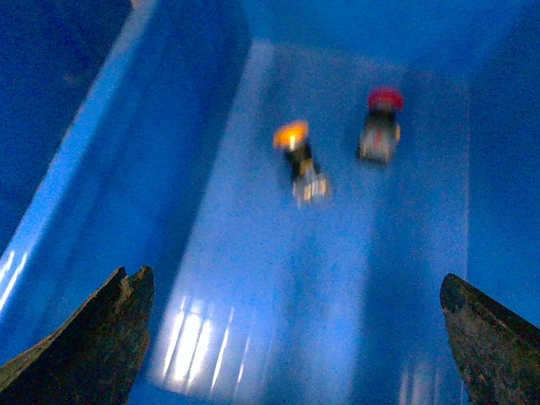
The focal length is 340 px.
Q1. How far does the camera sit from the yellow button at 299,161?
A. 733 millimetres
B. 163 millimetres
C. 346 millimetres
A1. C. 346 millimetres

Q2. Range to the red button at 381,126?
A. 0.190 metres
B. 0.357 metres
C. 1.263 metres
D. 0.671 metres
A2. B. 0.357 metres

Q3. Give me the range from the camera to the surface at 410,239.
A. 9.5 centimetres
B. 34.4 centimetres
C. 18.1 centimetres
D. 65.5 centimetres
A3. B. 34.4 centimetres

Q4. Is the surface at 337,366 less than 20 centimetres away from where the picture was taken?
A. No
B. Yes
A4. A. No

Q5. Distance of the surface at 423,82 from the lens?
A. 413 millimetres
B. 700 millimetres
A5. A. 413 millimetres

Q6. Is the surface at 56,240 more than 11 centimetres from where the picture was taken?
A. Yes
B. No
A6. A. Yes

